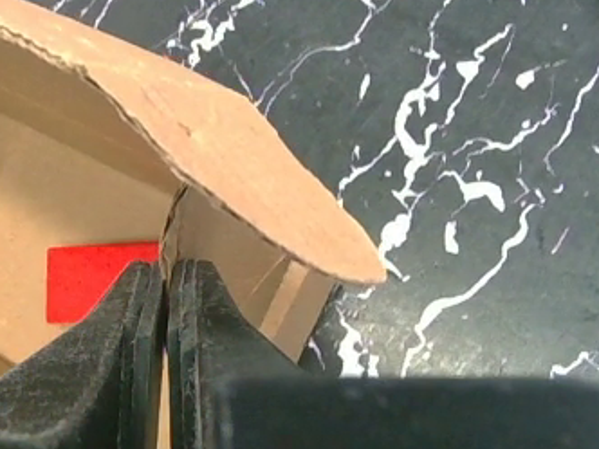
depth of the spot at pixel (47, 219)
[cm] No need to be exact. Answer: 27 centimeters
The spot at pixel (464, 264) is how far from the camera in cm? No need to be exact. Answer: 26 centimeters
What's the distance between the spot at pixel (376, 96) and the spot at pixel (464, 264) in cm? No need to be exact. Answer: 7 centimeters
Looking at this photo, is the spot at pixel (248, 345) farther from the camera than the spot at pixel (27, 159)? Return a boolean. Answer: False
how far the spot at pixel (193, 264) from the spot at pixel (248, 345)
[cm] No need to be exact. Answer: 4 centimeters
